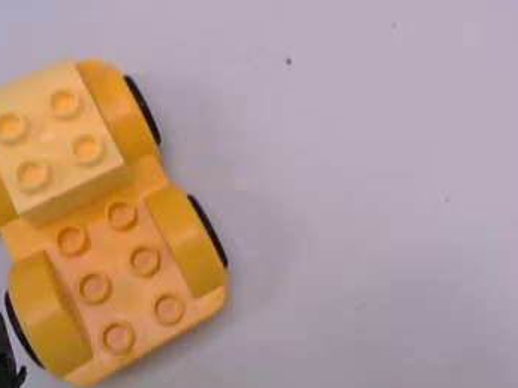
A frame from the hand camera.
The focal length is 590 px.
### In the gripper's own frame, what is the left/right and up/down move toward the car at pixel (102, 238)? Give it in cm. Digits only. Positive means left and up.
(5.9, -3.4)

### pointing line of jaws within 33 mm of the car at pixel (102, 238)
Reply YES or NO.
NO

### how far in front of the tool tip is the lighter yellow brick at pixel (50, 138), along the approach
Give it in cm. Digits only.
7.8

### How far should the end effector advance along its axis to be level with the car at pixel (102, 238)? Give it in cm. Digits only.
7.2

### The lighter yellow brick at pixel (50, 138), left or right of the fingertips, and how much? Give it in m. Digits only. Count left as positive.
0.071

